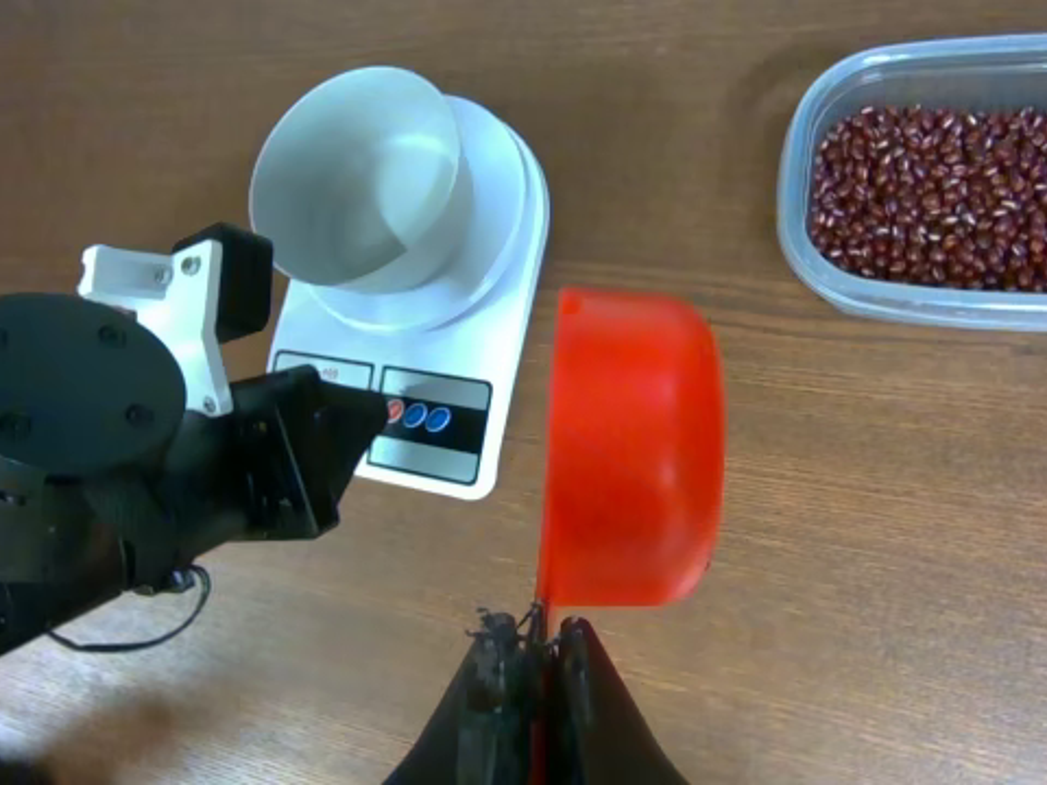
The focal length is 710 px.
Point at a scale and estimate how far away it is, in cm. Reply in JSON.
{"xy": [419, 345], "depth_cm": 39.2}
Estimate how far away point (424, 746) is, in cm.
6.1
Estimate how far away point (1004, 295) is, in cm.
26.1
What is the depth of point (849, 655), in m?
0.316
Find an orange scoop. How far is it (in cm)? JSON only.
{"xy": [633, 480], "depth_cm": 9.4}
